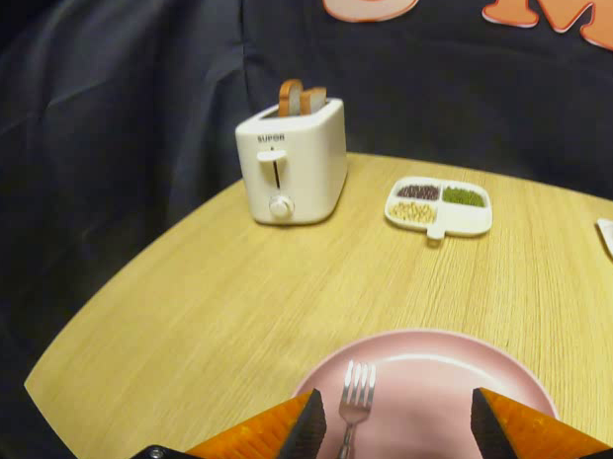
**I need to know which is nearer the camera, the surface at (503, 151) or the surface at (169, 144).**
surface at (503, 151)

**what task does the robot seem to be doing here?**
Picking up or placing a fork

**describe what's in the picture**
A gripper with orange fingers is over a pink plate holding a fork, on a wooden table with a white toaster and a small divided white dish, in front of a dark cloth backdrop.

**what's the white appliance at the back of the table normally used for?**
Toasting bread

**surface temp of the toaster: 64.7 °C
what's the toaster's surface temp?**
The toaster's surface temperature is 64.7 °C.

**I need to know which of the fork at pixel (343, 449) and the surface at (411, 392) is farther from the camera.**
surface at (411, 392)

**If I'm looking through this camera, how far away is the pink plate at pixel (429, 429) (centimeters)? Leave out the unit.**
17.9

